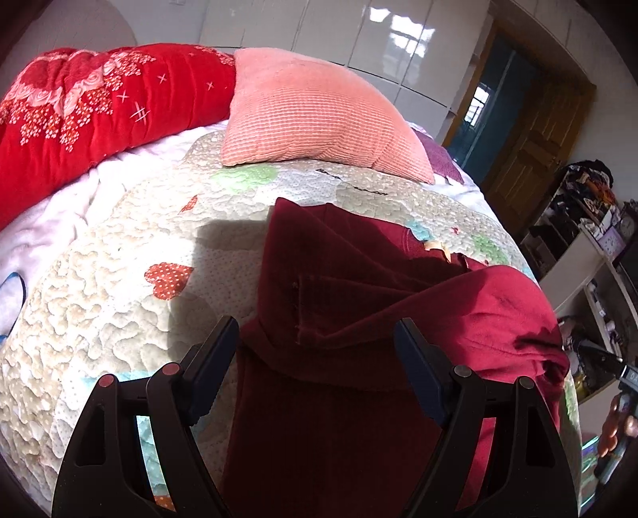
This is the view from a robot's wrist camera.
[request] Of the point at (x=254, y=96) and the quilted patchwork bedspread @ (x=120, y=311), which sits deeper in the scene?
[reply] The point at (x=254, y=96)
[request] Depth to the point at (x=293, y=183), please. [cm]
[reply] Roughly 32.4 cm
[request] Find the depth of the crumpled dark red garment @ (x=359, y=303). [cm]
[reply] Roughly 18.1 cm
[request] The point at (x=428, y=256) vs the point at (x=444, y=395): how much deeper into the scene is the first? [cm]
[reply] Roughly 22.0 cm
